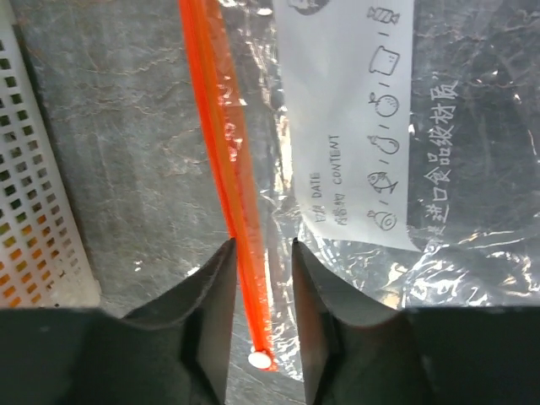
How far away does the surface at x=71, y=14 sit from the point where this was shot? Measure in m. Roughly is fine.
0.19 m
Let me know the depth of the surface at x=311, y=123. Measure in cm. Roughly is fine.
15 cm
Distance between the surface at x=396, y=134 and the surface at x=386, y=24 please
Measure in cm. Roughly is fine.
4 cm
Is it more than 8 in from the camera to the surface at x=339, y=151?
No
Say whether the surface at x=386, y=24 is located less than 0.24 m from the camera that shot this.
Yes
